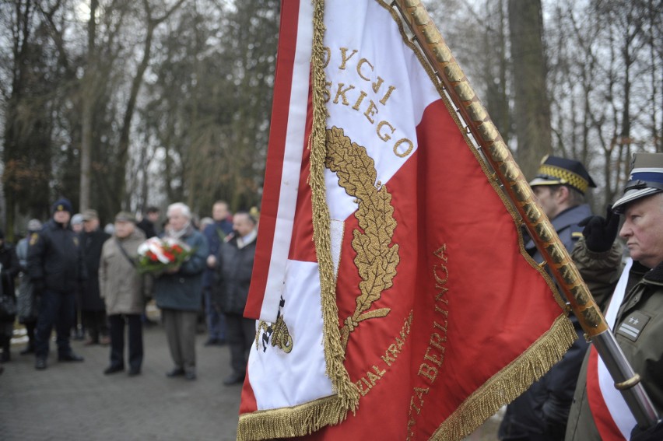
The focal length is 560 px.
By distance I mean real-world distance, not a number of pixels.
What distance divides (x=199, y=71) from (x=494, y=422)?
15.4m

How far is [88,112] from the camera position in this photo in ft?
48.4

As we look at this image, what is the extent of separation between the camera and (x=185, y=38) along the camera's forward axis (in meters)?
18.1

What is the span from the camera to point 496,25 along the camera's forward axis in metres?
11.1

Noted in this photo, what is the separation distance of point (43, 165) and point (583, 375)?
856 inches

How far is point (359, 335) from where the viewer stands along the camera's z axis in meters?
1.92

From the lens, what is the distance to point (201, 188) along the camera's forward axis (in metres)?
19.3

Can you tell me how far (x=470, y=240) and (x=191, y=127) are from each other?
61.1 ft

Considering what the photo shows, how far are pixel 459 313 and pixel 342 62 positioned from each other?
100cm

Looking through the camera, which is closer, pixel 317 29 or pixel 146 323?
pixel 317 29

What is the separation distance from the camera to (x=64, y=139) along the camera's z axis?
2139 centimetres

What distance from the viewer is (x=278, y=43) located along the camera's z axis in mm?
2027

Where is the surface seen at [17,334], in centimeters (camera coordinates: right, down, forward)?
(-580, 210, 1033)

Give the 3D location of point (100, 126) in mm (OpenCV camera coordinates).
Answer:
(-9871, -4028, 23938)

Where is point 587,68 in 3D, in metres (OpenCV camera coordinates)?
(4.30, -2.54, 9.38)

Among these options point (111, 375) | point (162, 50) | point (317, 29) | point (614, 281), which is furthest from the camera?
point (162, 50)

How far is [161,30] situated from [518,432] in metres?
17.3

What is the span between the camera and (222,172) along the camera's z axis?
1836cm

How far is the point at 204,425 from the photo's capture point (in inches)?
222

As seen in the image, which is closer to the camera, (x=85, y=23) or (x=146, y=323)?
(x=146, y=323)

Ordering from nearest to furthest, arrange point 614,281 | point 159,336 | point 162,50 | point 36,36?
1. point 614,281
2. point 159,336
3. point 36,36
4. point 162,50

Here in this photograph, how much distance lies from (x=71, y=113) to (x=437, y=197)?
54.8 feet
